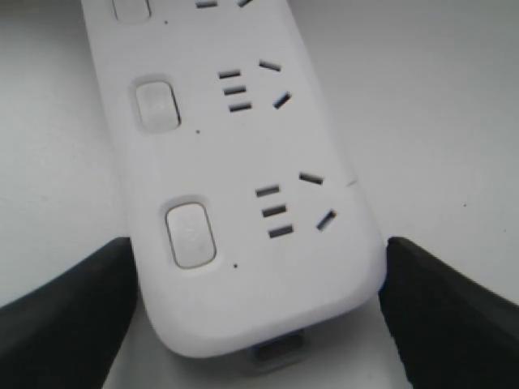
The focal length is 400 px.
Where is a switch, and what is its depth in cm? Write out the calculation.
Location: (188, 222)
Opposite edges: (183, 205), (198, 266)
Apparent span = sqrt((198 - 183)^2 + (266 - 205)^2) = 63 px
Real span: about 1.6 cm
Distance = focal length * real span / apparent span = 400 * 1.6 / 63 = 10.2 cm
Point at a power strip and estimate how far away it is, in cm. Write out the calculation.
Location: (258, 245)
Opposite edges: (124, 183), (340, 138)
Apparent span = sqrt((340 - 124)^2 + (183 - 138)^2) = 221 px
Real span: about 6.0 cm
Distance = focal length * real span / apparent span = 400 * 6.0 / 221 = 10.9 cm
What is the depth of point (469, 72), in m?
0.18
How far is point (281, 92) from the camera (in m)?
0.12
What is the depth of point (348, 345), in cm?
12.9
